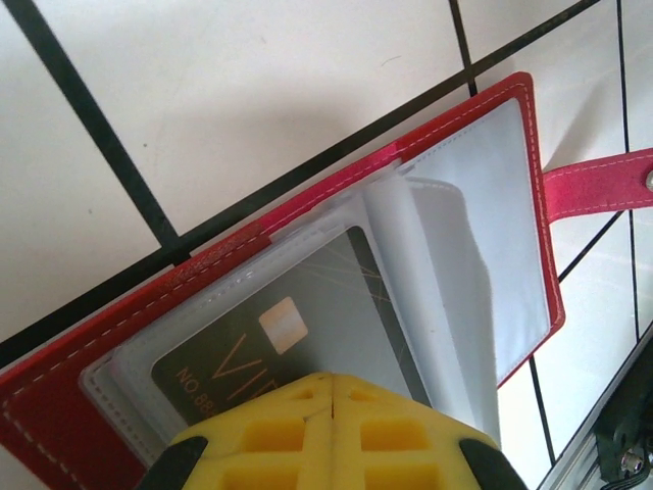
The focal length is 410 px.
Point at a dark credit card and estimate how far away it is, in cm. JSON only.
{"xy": [306, 332], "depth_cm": 9.6}
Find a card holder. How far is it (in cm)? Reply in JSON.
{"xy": [102, 342], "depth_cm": 7.4}
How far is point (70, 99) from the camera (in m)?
0.068
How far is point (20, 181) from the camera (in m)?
0.066
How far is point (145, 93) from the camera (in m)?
0.074
